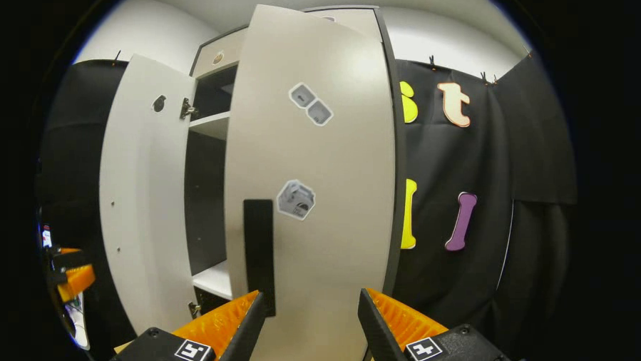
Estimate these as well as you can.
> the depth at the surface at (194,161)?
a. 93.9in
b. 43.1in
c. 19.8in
c. 19.8in
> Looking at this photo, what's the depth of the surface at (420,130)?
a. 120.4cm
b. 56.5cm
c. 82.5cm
c. 82.5cm
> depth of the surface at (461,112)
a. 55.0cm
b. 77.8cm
b. 77.8cm
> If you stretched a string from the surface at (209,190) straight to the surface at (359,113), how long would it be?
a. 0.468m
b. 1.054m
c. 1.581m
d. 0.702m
a. 0.468m
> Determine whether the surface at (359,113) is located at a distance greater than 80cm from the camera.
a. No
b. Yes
a. No
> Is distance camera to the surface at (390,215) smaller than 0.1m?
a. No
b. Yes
a. No
